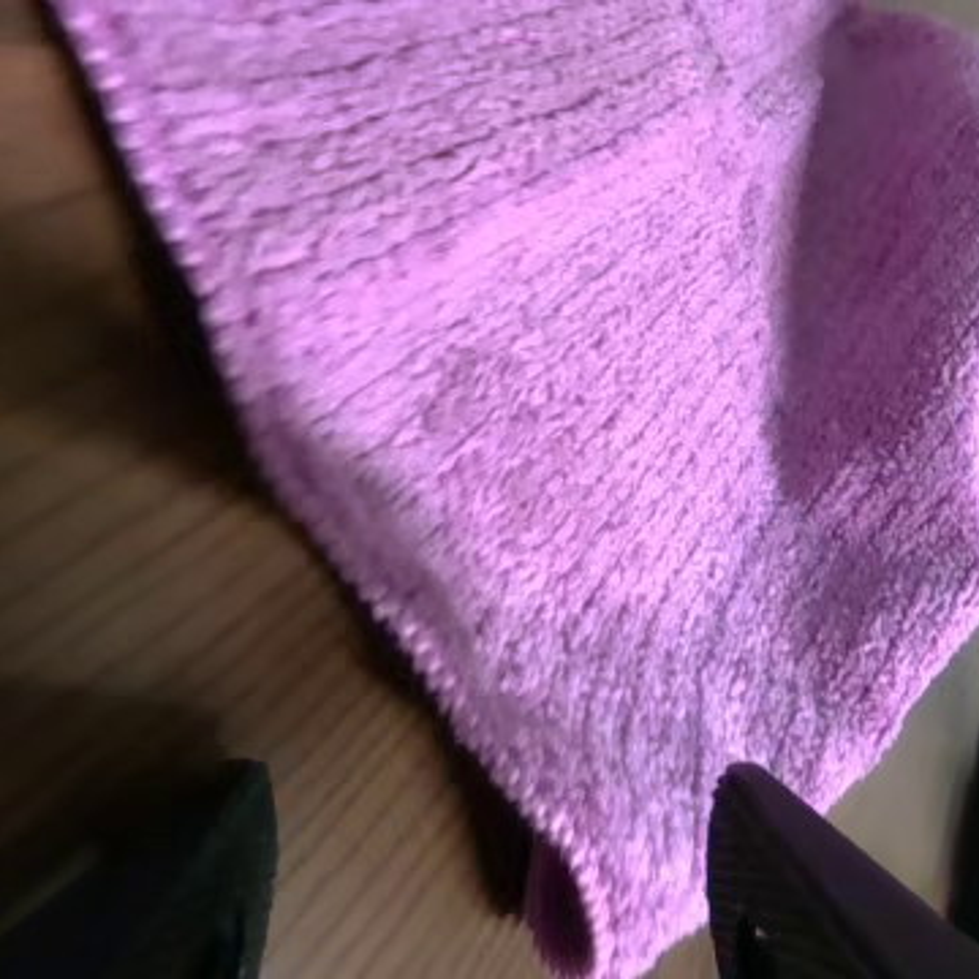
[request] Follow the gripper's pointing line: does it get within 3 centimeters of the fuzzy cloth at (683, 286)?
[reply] No.
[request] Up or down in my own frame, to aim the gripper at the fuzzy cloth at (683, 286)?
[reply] Up.
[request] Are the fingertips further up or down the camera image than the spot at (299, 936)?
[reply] Up.
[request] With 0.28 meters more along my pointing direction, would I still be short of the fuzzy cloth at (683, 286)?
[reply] No.
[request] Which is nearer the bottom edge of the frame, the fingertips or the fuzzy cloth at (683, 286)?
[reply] The fingertips.
